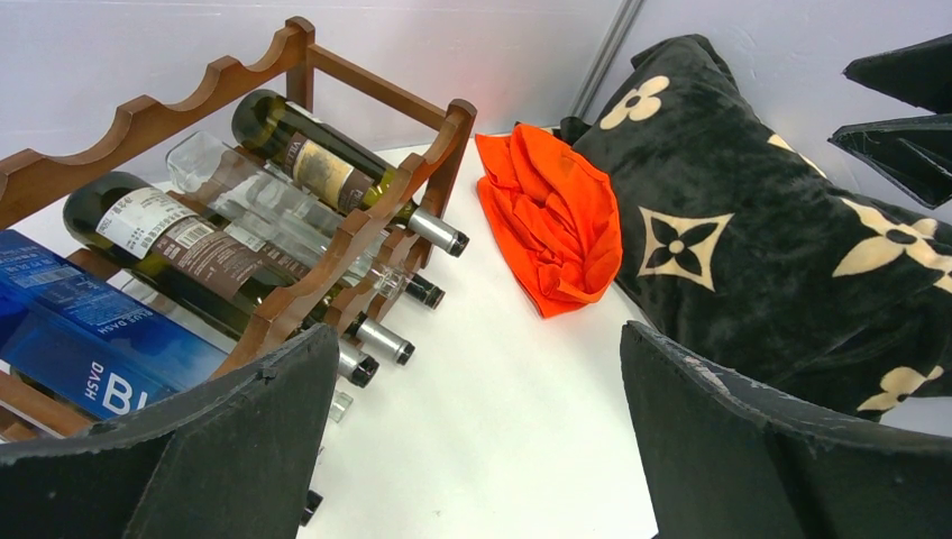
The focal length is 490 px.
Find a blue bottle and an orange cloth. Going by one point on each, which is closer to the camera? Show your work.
Blue bottle: pixel (88, 341), depth ≈ 32.3 cm
Orange cloth: pixel (547, 197), depth ≈ 79.0 cm
Comparison: 32.3 < 79.0
Closer: blue bottle
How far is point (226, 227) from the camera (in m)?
0.479
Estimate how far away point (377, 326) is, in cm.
57.6
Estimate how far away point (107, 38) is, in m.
0.528
